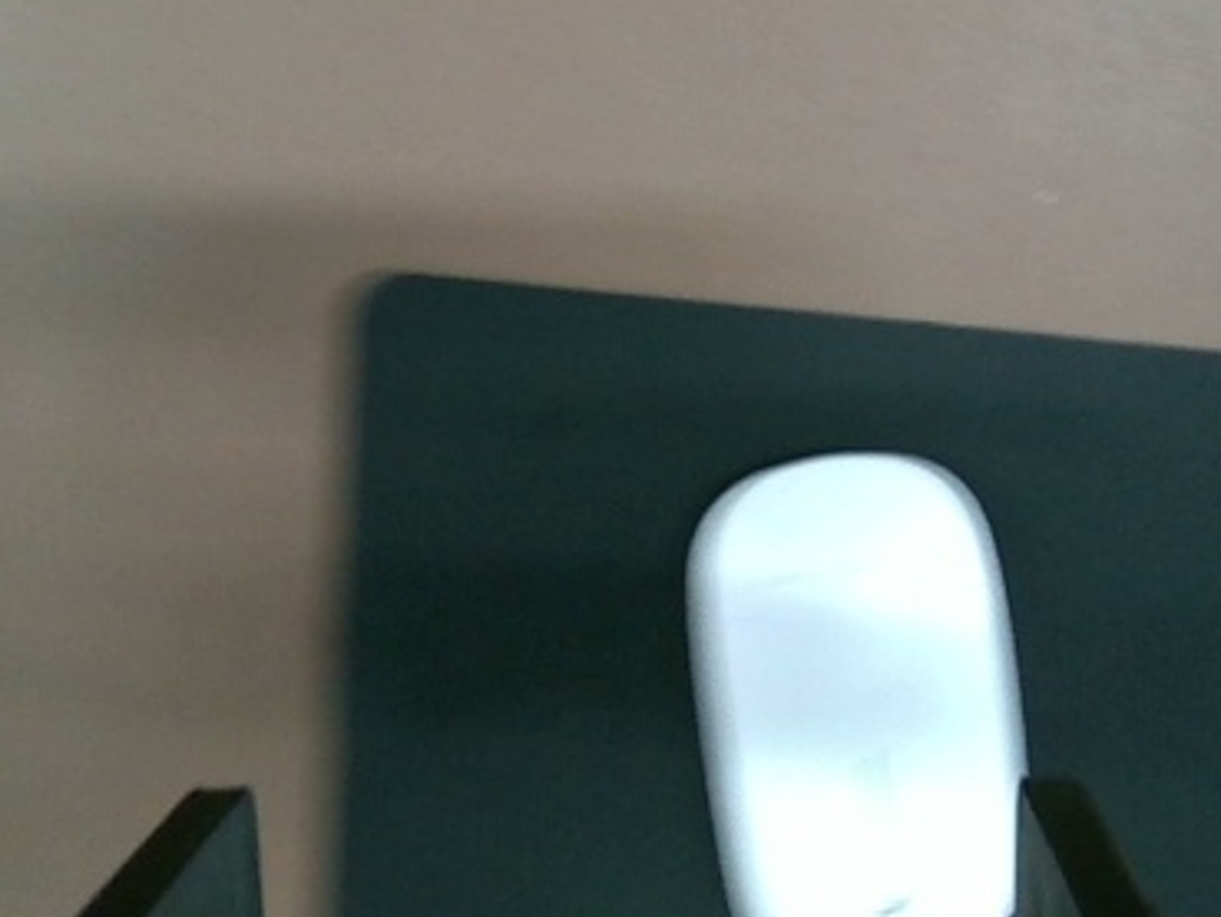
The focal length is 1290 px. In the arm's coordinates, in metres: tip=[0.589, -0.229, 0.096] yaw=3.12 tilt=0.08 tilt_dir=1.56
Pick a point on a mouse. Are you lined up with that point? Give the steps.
Mouse: at (855, 713)
Where the gripper would land: (674, 537)
Offset right in the image ~ 0.037 m
Offset up in the image ~ -0.035 m
Image right, in the arm's axes = (cos(yaw), sin(yaw)) = (cos(3.12), sin(3.12)) = (-1.000, 0.022)
Image up, in the arm's axes = (-sin(yaw), cos(yaw)) = (-0.022, -1.000)
Move = offset right * image right + offset up * image up = 0.037 * (-1.000, 0.022) + (-0.035) * (-0.022, -1.000) = (-0.036, 0.036) m
Goal = tip + move = (0.589, -0.229) + (-0.036, 0.036) = (0.553, -0.193) m
Length of the move = sqrt((-0.036)**2 + 0.036**2) = 0.051 m
Lined up (within 0.02 m)? 0.051 >= 0.02, so no
